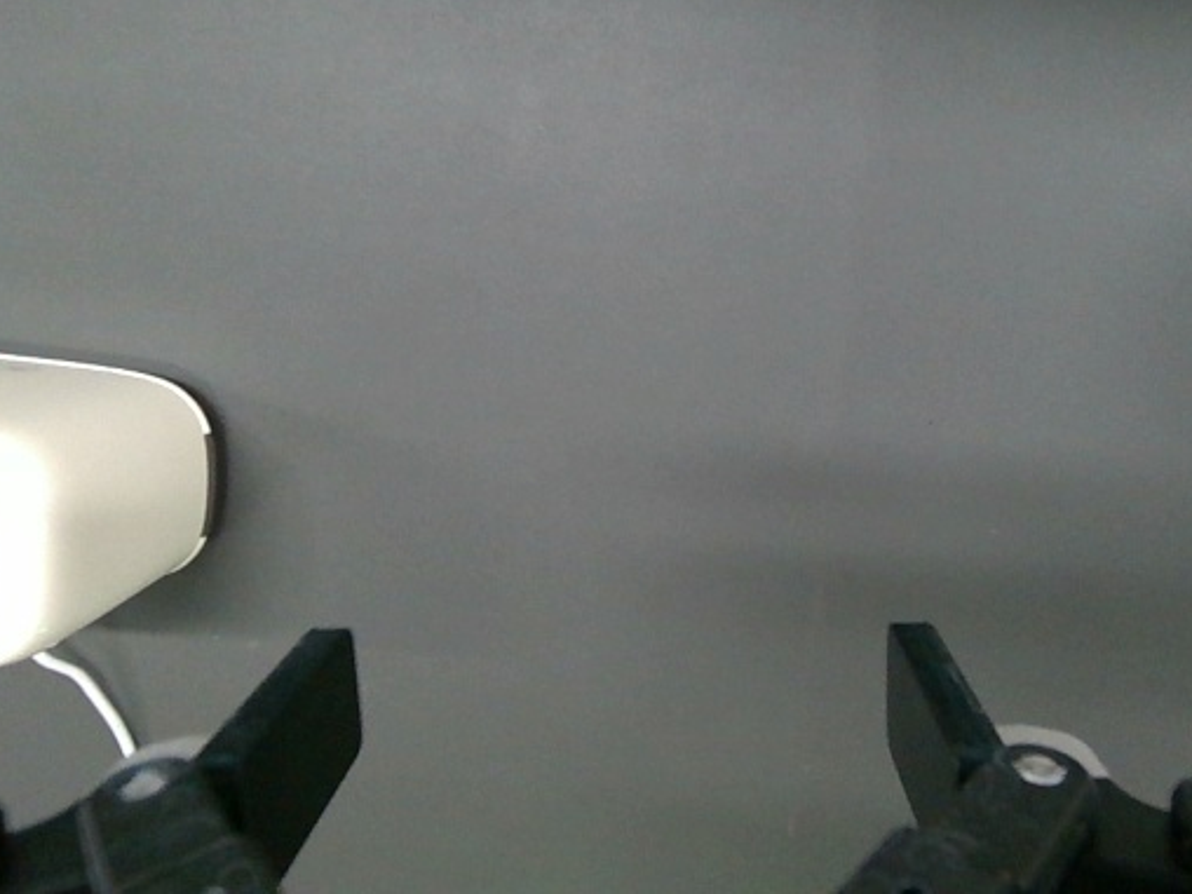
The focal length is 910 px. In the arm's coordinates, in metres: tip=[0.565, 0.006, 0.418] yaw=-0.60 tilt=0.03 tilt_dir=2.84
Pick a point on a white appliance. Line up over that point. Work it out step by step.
White appliance: at (55, 498)
Going straight down, the gripper lands at: (689, 372)
Error right in the picture ~ -0.318 m
Error up in the picture ~ -0.040 m
Picture right, in the arm's axes = (cos(yaw), sin(yaw)) = (cos(-0.60), sin(-0.60)) = (0.825, -0.565)
Picture up, in the arm's axes = (-sin(yaw), cos(yaw)) = (0.565, 0.825)
Move = error right * picture right + error up * picture up = -0.318 * (0.825, -0.565) + (-0.040) * (0.565, 0.825) = (-0.285, 0.147) m
Target = tip + move = (0.565, 0.006) + (-0.285, 0.147) = (0.280, 0.153) m
Distance to move = sqrt((-0.285)**2 + 0.147**2) = 0.321 m
Lined up to begin with (within 0.02 m)? 0.321 >= 0.02, so no
